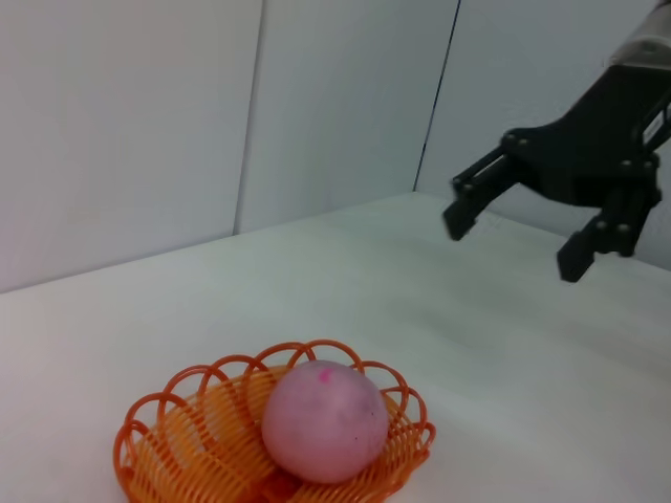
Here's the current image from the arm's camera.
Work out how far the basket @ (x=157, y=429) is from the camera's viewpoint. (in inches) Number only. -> 11.9
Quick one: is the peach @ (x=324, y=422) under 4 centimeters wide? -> no
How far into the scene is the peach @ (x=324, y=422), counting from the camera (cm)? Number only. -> 30.4
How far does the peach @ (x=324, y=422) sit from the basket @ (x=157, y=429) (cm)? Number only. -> 7.8
